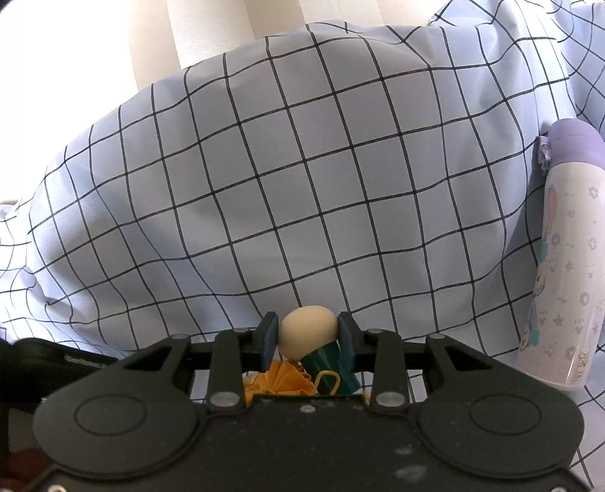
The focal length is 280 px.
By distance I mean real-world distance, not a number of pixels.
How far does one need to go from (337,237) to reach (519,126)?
0.487ft

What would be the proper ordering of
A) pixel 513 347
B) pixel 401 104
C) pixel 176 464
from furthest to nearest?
pixel 513 347, pixel 401 104, pixel 176 464

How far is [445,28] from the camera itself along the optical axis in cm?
13.2

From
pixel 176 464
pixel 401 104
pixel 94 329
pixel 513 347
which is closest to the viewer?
pixel 176 464

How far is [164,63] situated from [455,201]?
26.2cm

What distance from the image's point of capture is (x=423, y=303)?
186 millimetres

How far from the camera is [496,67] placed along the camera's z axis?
0.437ft

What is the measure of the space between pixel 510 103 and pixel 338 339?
184 mm

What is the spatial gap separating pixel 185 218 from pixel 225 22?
17.9 cm

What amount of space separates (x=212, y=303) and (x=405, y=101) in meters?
0.19

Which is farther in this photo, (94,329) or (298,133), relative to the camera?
(94,329)

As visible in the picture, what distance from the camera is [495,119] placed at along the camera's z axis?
14.2cm

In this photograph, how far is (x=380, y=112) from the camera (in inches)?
5.97

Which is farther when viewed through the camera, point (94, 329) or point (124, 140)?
point (94, 329)

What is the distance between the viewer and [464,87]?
0.458 feet

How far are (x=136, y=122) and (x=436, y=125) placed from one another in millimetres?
200

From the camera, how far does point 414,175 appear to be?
16.1 centimetres

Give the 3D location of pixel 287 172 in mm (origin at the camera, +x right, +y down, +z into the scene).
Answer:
(-14, -47, 168)

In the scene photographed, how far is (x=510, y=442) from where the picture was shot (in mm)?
35

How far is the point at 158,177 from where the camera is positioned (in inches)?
6.57

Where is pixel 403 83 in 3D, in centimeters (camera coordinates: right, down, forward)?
(5.6, -10.0, 14.3)

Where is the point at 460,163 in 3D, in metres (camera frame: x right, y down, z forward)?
(0.094, -0.054, 0.154)
